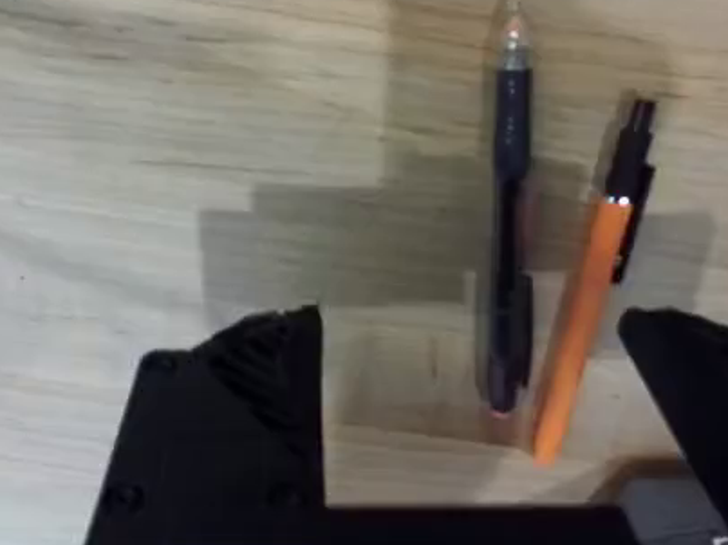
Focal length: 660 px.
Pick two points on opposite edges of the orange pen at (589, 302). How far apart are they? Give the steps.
Actual size ~ 14.2 cm
Opposite edges: (540, 462), (653, 102)
Size in the image = sqrt((653 - 540)**2 + (462 - 102)**2) = 377 px
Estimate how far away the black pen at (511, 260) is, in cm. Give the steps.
Actual size ~ 14.2 cm
Opposite edges: (507, 412), (520, 13)
Size in the image = sqrt((520 - 507)**2 + (412 - 13)**2) = 399 px
Distance = focal length * actual size / size in the image = 660 * 14.2 / 399 = 23.5 cm
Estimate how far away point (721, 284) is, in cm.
24.4
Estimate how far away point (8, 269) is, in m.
0.233
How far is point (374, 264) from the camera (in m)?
0.237
